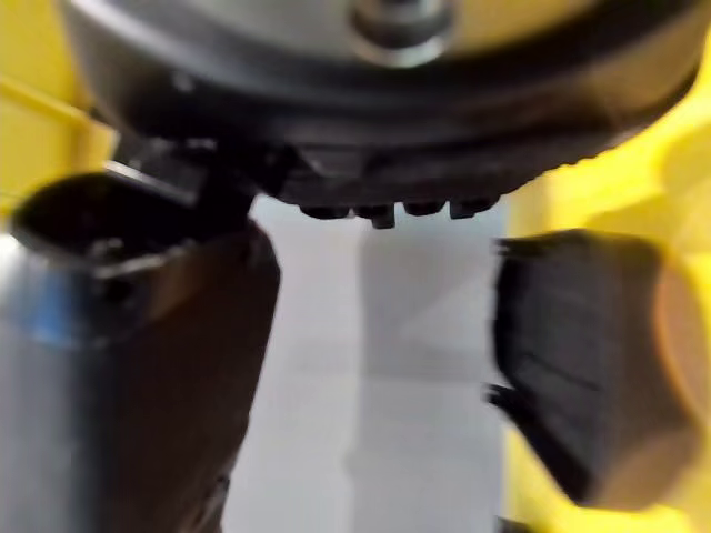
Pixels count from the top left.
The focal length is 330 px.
Estimate the distance from the camera to the surface at (693, 240). I need it in millimeters. No need to be exact. Use a full sentence.
The range from the camera to the surface at (693, 240) is 114 millimeters.
Looking at this photo, would you say the surface at (146, 356) is nearer to the camera than the surface at (539, 333)?
yes
Report the depth value at the surface at (84, 218). I need it in millimeters. No need to be exact. Tell me briefly.
The camera depth at the surface at (84, 218) is 46 millimeters.
What is the distance between the camera and the surface at (238, 99), in millimeters? No need to be exact. Tell me briefly.
The depth of the surface at (238, 99) is 47 millimeters.
Give me the range from the camera to the surface at (233, 383). I need it in millimeters. No need to be exact. Use a full sentence.
As far as I can tell, the surface at (233, 383) is 64 millimeters from the camera.
Could you estimate how far the surface at (671, 363) is from the camera, in millimeters? No need to be exact. Use a full sentence.
As far as I can tell, the surface at (671, 363) is 105 millimeters from the camera.
